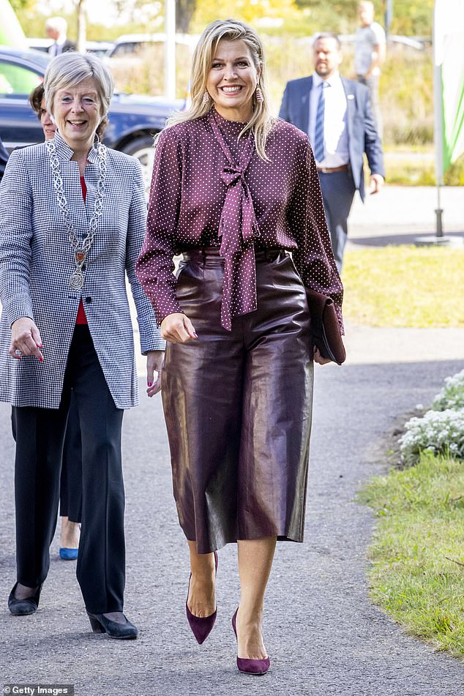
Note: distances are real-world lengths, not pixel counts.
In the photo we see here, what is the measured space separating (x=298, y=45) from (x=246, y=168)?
181 feet

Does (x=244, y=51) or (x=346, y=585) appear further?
(x=346, y=585)

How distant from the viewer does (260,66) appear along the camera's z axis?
7547 millimetres

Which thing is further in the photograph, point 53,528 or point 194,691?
point 53,528

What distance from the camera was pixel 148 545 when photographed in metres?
10.2

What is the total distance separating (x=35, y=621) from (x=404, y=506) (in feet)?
9.75

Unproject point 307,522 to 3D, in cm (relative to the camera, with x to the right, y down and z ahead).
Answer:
(35, 81, 1084)

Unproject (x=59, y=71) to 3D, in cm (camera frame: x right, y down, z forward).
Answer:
(-61, -98, 820)

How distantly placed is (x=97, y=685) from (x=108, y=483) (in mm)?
1096

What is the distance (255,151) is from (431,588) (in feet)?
6.85

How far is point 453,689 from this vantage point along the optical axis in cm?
708

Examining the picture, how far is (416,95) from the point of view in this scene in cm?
5466

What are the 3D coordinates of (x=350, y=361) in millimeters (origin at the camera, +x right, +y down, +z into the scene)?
(924, 108, 18031)

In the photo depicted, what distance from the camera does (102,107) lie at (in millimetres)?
8367

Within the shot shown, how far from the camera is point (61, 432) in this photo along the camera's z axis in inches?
338

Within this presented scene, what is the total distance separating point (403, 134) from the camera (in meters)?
55.7

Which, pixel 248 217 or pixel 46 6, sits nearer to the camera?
pixel 248 217

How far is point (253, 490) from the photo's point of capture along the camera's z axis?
292 inches

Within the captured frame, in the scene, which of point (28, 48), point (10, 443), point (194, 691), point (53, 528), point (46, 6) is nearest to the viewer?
point (194, 691)

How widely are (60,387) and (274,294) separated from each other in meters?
1.17

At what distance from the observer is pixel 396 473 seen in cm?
1199

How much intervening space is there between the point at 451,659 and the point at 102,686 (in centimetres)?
117

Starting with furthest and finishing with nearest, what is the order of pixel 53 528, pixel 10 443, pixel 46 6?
pixel 46 6, pixel 10 443, pixel 53 528
